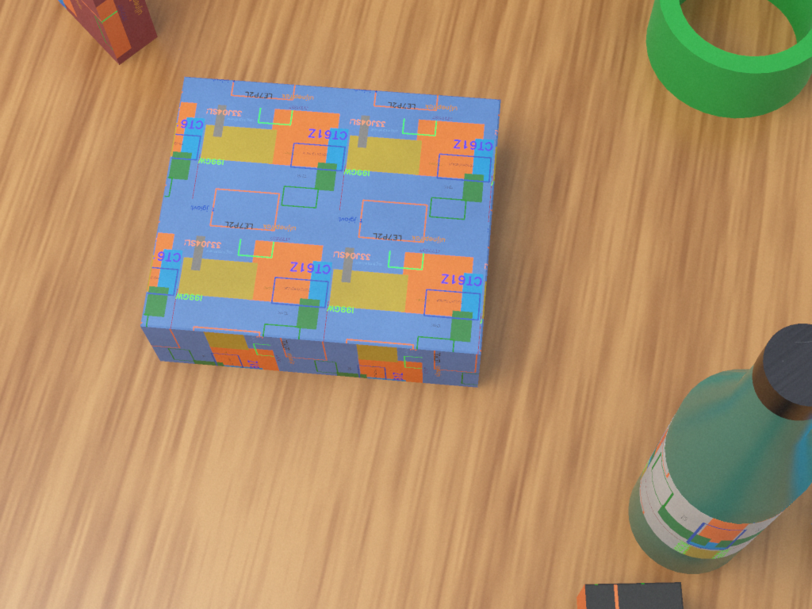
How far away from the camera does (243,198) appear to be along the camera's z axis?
68.6cm

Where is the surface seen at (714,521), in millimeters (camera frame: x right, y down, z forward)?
(128, 90, 563)

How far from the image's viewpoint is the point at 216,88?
71.0 cm

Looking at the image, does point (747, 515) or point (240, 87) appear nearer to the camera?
point (747, 515)

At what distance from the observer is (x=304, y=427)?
0.697 metres

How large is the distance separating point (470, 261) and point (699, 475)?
7.18 inches

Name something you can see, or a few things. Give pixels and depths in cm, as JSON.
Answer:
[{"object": "box", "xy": [325, 231], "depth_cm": 67.8}]

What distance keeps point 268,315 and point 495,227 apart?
0.145m

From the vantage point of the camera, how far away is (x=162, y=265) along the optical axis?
673 millimetres

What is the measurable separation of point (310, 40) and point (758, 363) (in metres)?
0.399

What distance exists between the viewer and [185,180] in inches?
27.17

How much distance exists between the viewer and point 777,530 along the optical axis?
2.206 ft

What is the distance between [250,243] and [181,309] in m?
0.048

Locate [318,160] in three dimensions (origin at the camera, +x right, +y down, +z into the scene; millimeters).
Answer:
(-45, -74, 693)

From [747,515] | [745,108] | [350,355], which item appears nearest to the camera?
[747,515]

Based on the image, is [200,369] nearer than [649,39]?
Yes

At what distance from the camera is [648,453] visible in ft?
2.258

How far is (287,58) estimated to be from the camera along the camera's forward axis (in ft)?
2.551
